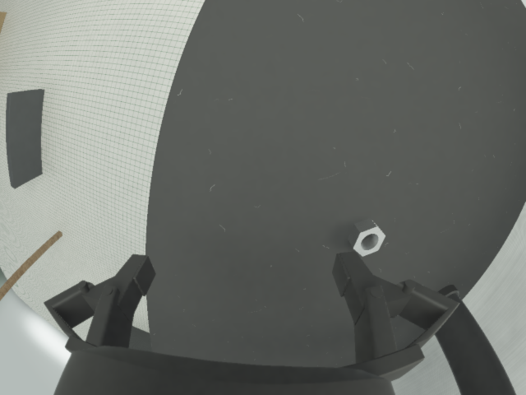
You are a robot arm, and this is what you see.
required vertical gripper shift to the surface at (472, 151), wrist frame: 44mm up
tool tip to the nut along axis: 94mm
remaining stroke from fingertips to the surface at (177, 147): 107mm
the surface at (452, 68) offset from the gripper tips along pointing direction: 104mm
